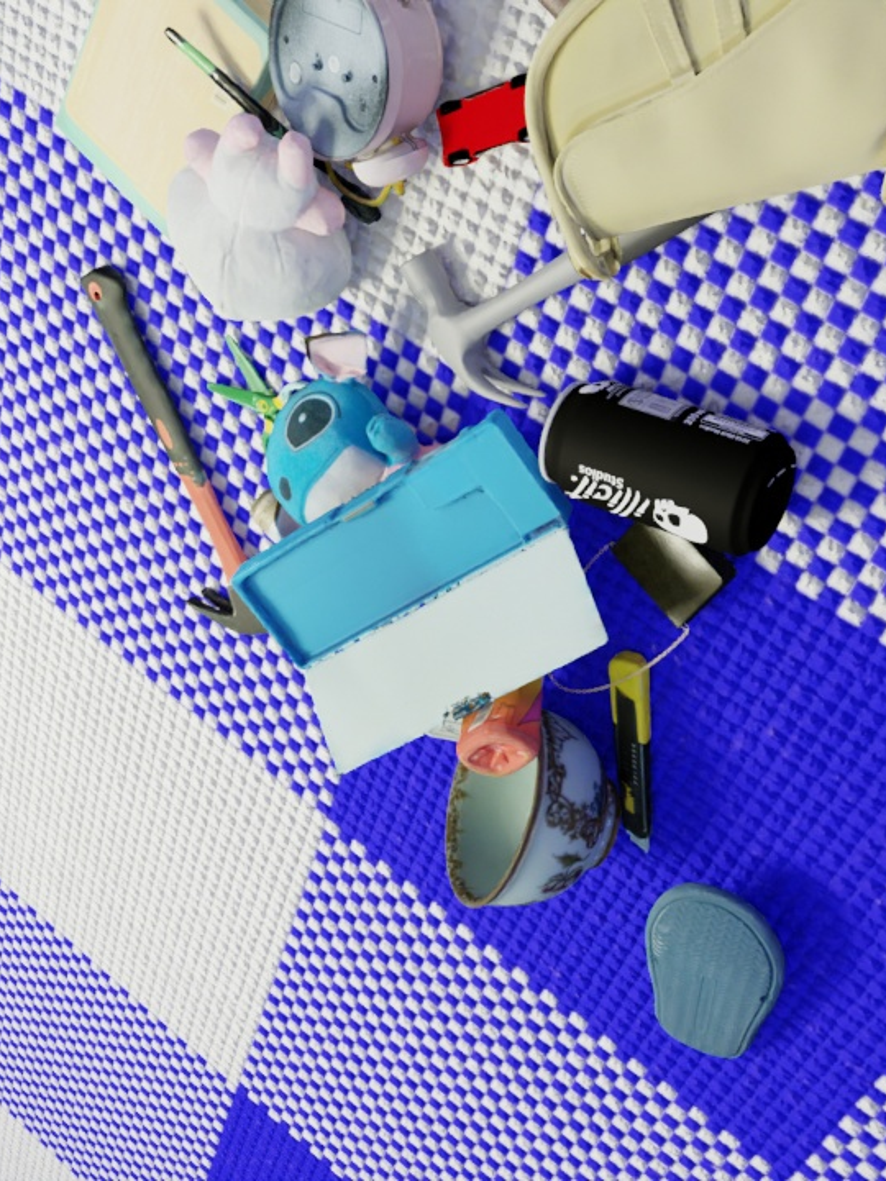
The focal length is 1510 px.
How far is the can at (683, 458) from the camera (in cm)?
94.9
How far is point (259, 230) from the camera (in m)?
0.974
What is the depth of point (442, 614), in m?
1.017
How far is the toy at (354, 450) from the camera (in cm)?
109.0
